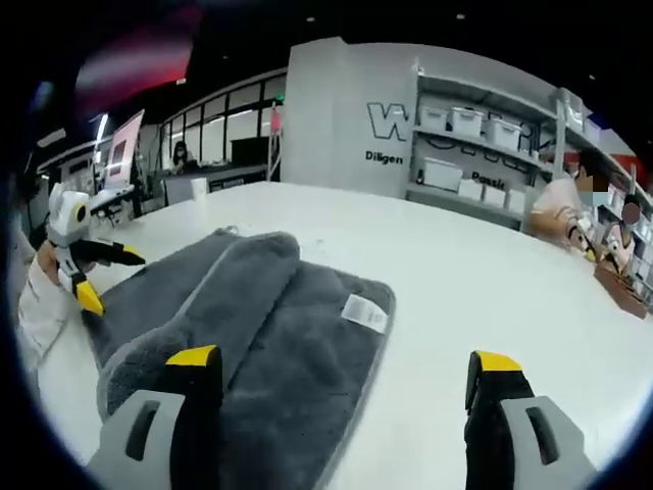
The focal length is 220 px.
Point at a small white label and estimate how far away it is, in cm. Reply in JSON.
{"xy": [359, 310], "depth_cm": 23.4}
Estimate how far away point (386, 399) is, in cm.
14.6
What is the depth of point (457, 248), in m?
0.449
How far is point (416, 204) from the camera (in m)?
0.841
